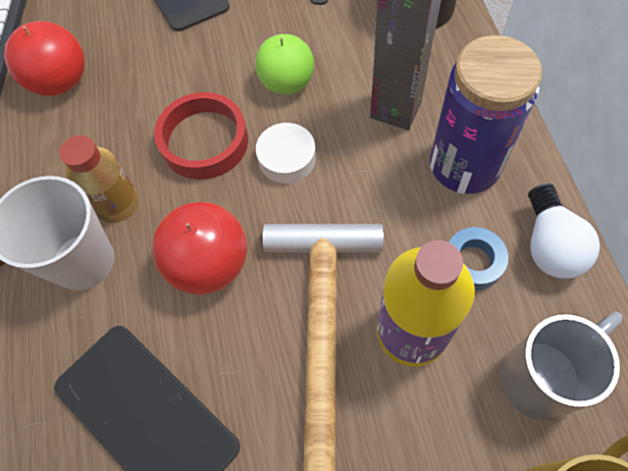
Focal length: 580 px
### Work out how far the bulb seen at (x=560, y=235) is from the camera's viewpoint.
The depth is 493 millimetres.

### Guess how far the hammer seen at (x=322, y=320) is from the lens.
Roughly 503 millimetres from the viewpoint.

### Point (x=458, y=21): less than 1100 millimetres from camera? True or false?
True.

